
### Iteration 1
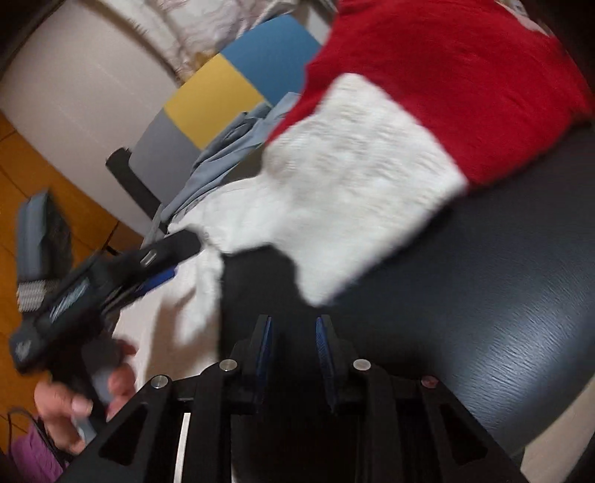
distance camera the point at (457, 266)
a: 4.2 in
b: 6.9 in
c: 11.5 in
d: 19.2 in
a

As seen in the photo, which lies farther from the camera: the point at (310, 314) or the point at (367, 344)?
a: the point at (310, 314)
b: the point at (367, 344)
a

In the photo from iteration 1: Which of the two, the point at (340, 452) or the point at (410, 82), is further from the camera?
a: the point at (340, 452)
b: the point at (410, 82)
b


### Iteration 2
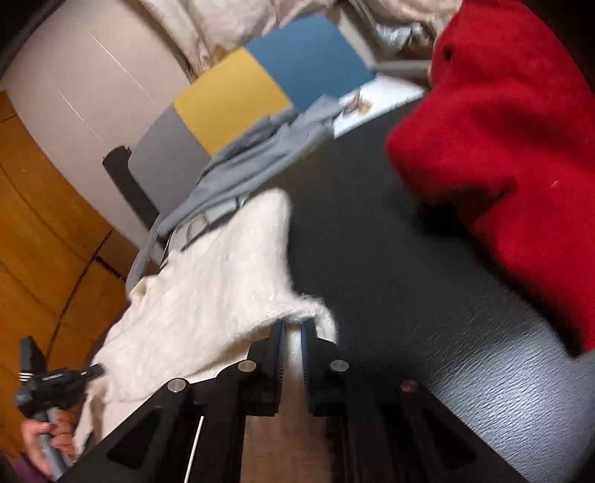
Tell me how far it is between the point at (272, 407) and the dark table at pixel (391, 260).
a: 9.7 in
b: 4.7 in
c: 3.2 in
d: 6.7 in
b

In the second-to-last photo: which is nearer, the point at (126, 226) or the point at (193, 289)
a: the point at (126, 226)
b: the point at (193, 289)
b


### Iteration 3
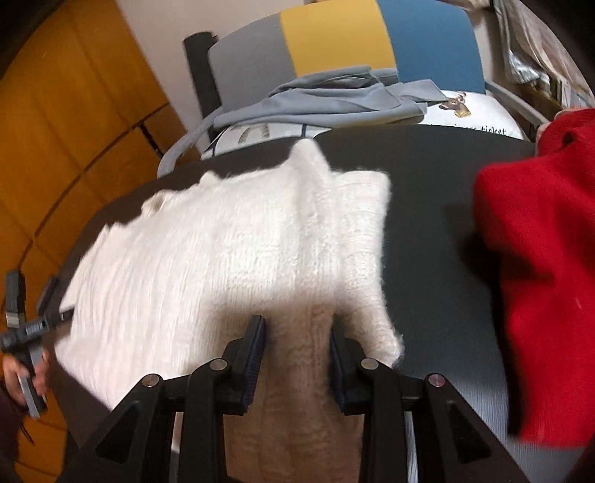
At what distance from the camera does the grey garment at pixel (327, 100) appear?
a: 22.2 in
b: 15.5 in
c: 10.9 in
a

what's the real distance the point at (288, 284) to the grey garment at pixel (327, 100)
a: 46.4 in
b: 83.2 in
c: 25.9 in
c

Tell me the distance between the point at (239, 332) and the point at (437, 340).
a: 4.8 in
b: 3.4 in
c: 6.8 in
a


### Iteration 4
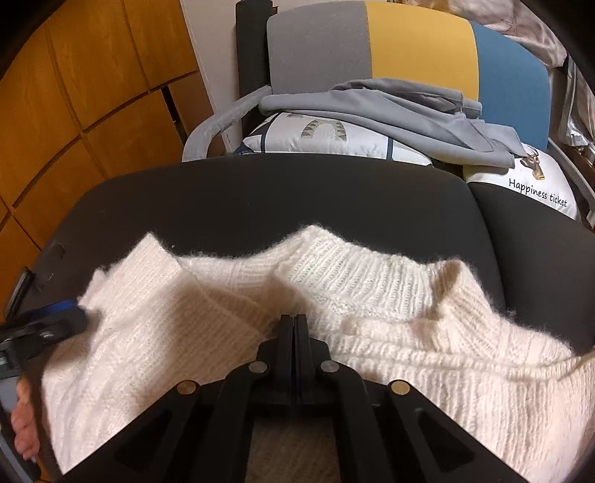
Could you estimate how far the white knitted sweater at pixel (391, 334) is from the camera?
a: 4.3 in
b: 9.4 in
a

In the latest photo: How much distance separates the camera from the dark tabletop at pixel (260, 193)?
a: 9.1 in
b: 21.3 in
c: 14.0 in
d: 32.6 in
a

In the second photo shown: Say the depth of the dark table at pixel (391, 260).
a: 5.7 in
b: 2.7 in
a

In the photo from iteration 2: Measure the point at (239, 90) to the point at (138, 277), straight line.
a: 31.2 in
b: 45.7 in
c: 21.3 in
a

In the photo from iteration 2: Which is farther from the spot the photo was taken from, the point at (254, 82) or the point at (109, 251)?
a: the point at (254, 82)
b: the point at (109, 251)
b

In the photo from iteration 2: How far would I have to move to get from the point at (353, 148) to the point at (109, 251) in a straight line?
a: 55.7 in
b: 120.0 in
a

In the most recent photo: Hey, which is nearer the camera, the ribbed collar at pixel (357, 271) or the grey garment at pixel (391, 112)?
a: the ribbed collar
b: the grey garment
a

